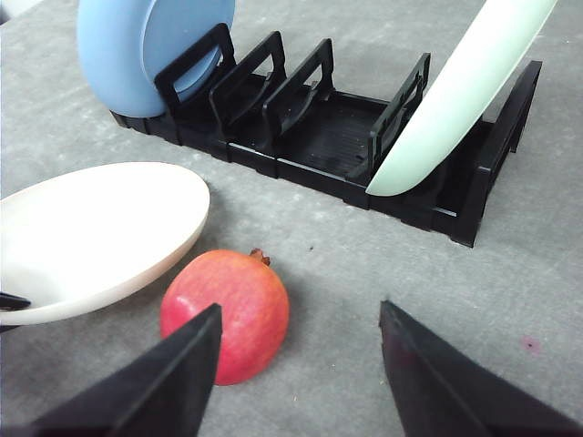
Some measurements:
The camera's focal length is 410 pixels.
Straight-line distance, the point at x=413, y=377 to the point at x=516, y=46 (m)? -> The segment joining the point at x=413, y=377 and the point at x=516, y=46 has a length of 0.168 meters.
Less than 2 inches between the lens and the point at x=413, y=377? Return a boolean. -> False
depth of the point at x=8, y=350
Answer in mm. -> Along the camera's viewing axis, the point at x=8, y=350 is 313 millimeters out.
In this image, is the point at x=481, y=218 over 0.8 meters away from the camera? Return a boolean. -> False
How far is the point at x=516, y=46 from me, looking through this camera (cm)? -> The point at x=516, y=46 has a depth from the camera of 19.1 centimeters.
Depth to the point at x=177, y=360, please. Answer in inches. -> In camera coordinates, the point at x=177, y=360 has a depth of 3.5 inches.
